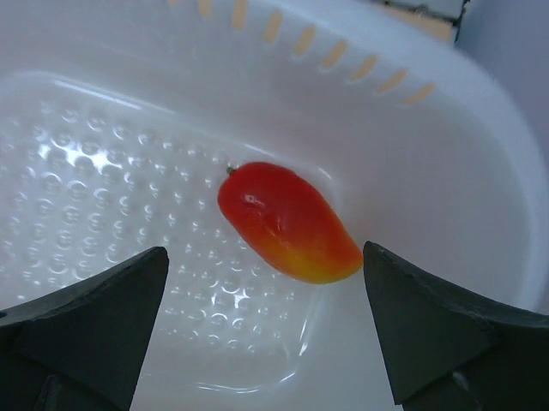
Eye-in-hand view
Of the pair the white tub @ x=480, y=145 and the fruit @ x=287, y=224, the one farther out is the fruit.
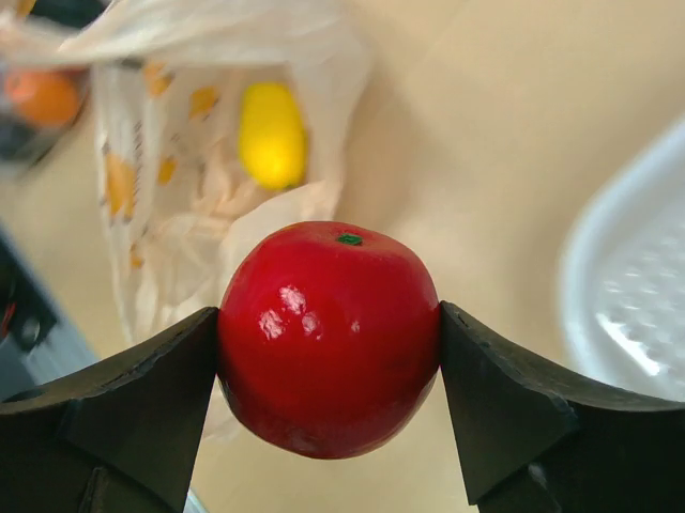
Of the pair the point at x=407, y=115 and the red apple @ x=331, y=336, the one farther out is the point at x=407, y=115.
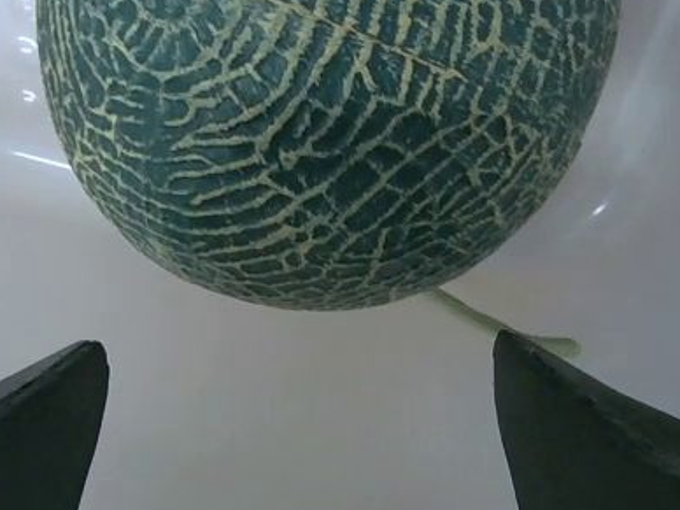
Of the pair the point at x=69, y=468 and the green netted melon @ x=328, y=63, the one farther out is the point at x=69, y=468.
